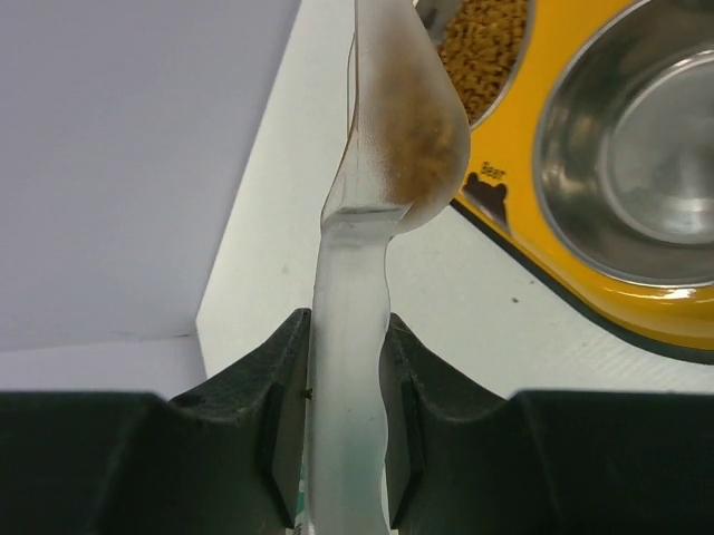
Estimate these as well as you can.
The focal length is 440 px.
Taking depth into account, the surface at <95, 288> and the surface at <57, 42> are 50.2 cm apart.
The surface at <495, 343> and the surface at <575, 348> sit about 6.2 cm from each other.
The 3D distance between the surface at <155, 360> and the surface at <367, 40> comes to 108.4 cm.
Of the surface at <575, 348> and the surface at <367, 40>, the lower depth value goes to the surface at <367, 40>.
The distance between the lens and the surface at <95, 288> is 90.5 cm.
